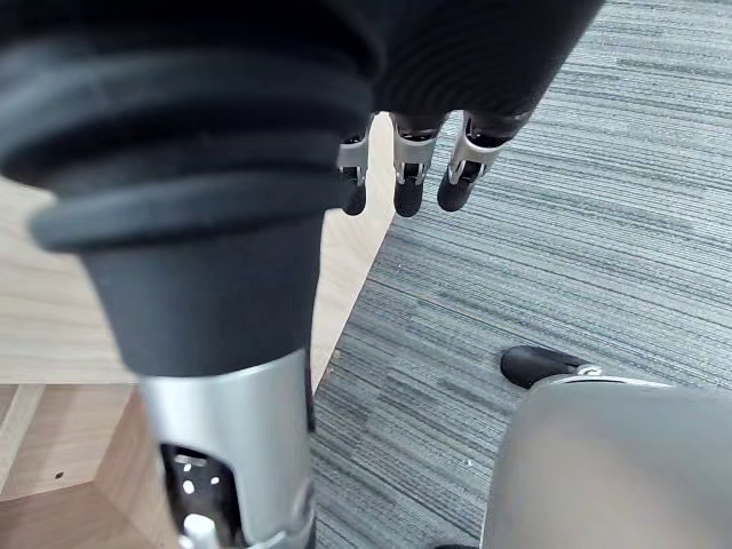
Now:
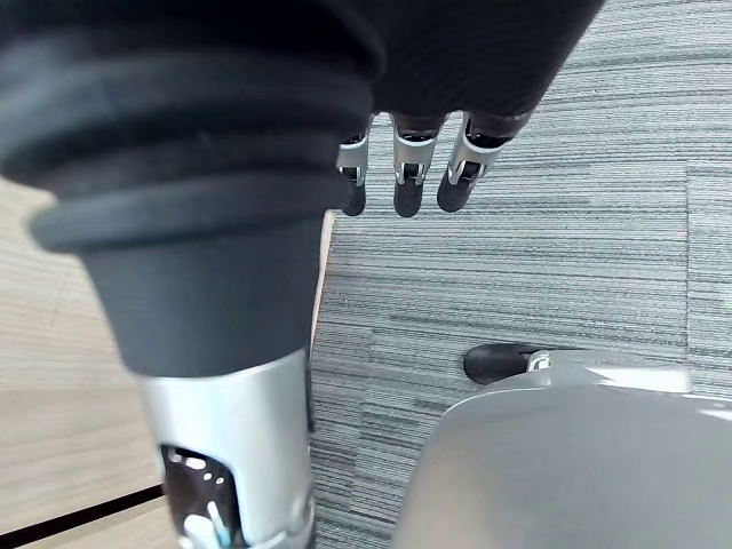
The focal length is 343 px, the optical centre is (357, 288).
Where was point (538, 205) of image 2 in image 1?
[633, 218]
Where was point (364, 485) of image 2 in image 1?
[371, 442]
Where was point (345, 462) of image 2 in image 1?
[359, 416]
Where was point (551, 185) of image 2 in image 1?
[655, 201]
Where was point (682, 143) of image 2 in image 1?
out of view
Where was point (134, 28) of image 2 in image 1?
on the gripper
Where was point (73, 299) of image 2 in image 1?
hidden
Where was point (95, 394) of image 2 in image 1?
hidden
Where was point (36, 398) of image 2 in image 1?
hidden
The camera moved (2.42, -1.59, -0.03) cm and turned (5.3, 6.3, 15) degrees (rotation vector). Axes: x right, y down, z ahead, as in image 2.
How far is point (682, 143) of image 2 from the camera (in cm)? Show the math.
In image 1: out of view, so can't triangulate
Depth ≈ 54.0 cm
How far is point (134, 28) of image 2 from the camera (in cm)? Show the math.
In image 1: it moves with the camera, so can't triangulate
Depth ≈ 3.8 cm
